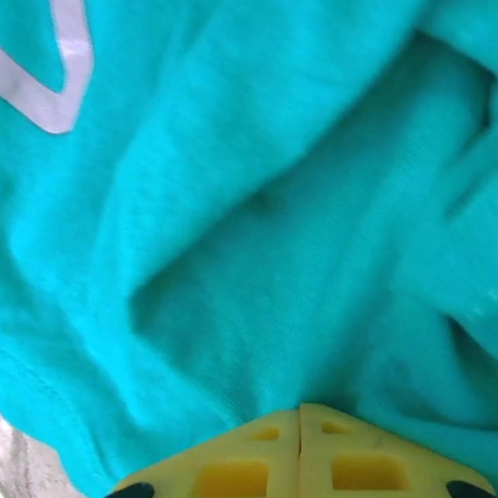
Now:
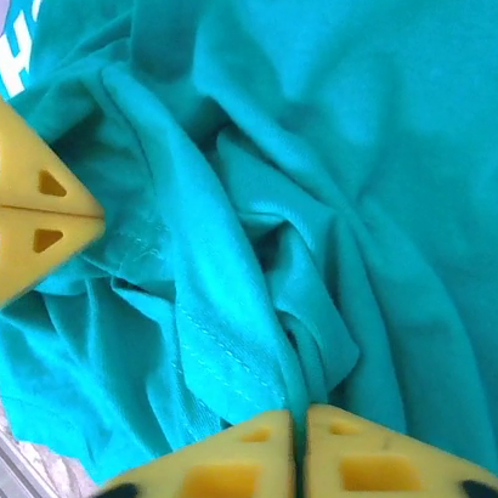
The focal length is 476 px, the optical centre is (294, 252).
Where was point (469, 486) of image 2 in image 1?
on the gripper
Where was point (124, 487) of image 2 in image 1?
on the gripper
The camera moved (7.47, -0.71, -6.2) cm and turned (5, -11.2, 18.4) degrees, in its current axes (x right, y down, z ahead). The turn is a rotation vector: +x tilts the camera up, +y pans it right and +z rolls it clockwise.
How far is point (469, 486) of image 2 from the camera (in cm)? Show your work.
Match in image 1: it moves with the camera, so can't triangulate
Depth by eye ≈ 6.2 cm
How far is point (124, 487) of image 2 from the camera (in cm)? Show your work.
Match in image 1: it moves with the camera, so can't triangulate
Depth by eye ≈ 6.4 cm
